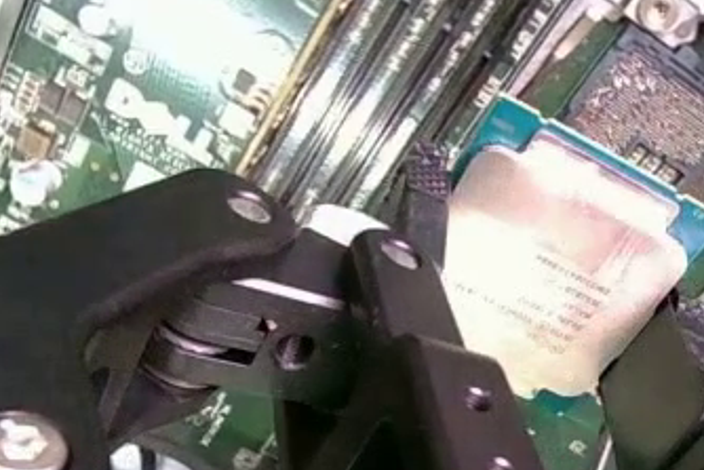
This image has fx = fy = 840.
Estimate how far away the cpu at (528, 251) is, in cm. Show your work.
Physical size ≈ 4.2 cm
Opposite edges: (446, 204), (646, 319)
Size in pixels = √((646 − 446)² + (319 − 204)²) = 231 px
Distance from the camera = focal length × physical size / size in pixels = 840 × 4.2 / 231 = 15.3 cm
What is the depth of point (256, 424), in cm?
24.3
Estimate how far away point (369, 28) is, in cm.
17.9
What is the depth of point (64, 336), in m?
0.072
